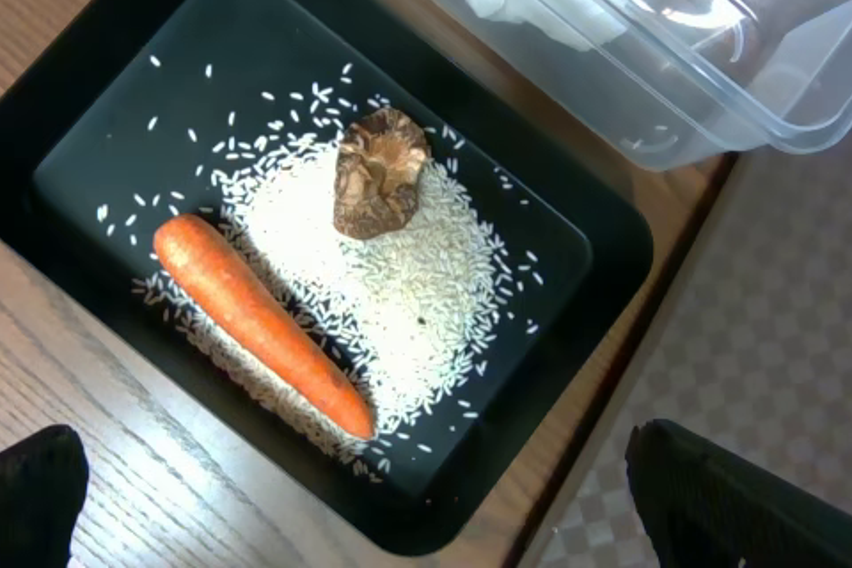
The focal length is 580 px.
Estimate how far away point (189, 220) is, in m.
0.259
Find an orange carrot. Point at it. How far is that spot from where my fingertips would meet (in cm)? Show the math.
Where the fingertips would meet: pixel (354, 453), depth ≈ 9.5 cm
Orange carrot: pixel (203, 263), depth ≈ 25.5 cm
Ahead = object depth - fingertip depth = 25.5 - 9.5 = 16.0 cm
Right of the fingertips ≈ -6.8 cm
Down from the fingertips ≈ -2.7 cm
Straight-line distance = sqrt(ahead^2 + right^2 + down^2) = sqrt(16.0^2 + (-6.8)^2 + (-2.7)^2) = 17.6 cm
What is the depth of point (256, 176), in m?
0.288
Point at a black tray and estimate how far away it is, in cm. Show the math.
Pixel: (61, 153)
Edge pixels: (71, 26), (546, 410)
Apparent size = sqrt((546 - 71)^2 + (410 - 26)^2) = 611 px
True size ≈ 27.5 cm
Depth = focal length * true size / apparent size = 580 * 27.5 / 611 = 26.1 cm
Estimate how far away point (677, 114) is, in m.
0.239
